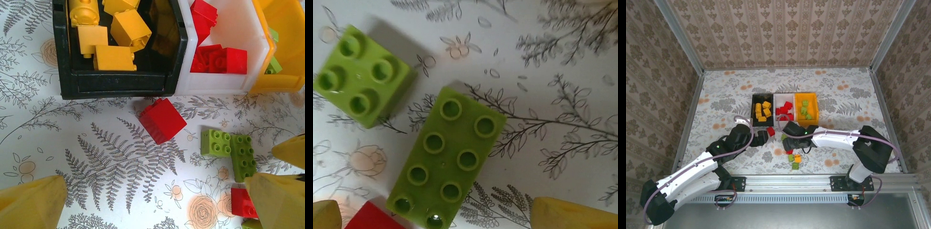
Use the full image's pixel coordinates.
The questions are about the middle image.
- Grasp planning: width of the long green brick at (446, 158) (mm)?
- Around 30 millimeters
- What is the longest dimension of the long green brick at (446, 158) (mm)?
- Around 61 millimeters
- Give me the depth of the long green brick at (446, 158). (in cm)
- Around 10.6 centimeters
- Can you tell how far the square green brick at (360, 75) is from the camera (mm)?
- Around 98 millimeters
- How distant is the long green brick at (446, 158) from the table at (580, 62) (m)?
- Around 0.073 meters
